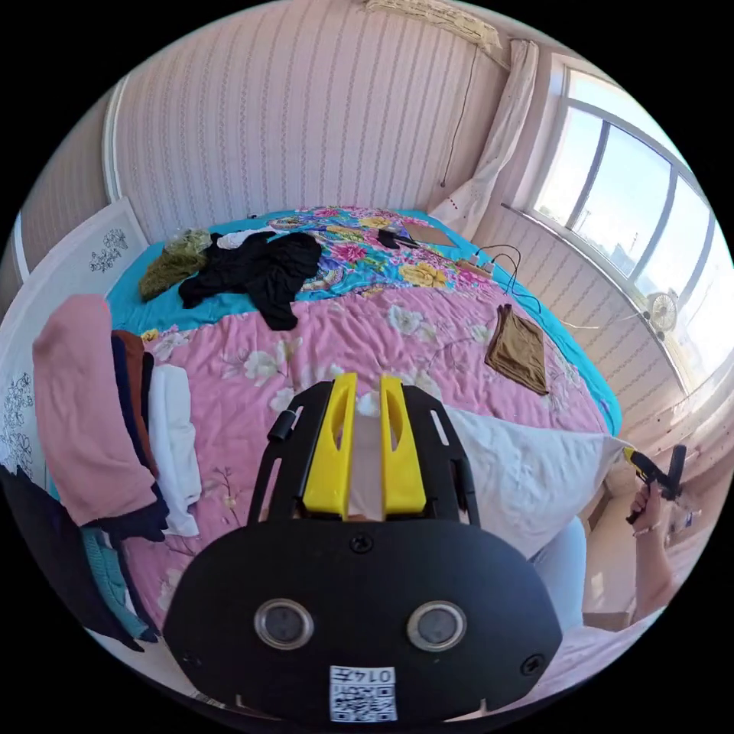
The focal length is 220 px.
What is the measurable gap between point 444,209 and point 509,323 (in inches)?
50.11

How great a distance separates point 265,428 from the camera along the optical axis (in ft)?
1.27

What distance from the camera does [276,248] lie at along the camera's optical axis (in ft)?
2.28

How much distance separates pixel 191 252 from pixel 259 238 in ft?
1.05

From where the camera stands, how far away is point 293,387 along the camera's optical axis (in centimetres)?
45.1

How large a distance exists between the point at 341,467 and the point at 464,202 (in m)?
1.98

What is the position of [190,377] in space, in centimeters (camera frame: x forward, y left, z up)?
(40.7, 42.4, -0.6)

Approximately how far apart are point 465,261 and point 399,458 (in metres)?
1.12

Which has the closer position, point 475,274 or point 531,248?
point 475,274

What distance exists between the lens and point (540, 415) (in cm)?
47.8

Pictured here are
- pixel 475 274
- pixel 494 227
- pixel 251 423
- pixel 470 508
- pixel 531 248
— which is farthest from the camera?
pixel 494 227

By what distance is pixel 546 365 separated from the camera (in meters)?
0.60

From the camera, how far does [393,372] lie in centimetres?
50.0

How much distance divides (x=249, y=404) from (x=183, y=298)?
553 millimetres

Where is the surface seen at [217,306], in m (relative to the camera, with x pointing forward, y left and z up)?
(0.562, 0.480, 0.216)

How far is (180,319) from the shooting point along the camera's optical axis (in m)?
0.51

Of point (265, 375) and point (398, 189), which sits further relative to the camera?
point (398, 189)

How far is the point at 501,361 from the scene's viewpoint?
1.866 ft

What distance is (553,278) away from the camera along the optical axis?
109.0 cm

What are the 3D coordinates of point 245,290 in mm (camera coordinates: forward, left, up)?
(597, 401, 272)

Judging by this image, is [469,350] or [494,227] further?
[494,227]

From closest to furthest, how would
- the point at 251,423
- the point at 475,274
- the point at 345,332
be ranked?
1. the point at 251,423
2. the point at 345,332
3. the point at 475,274

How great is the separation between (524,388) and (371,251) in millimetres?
792
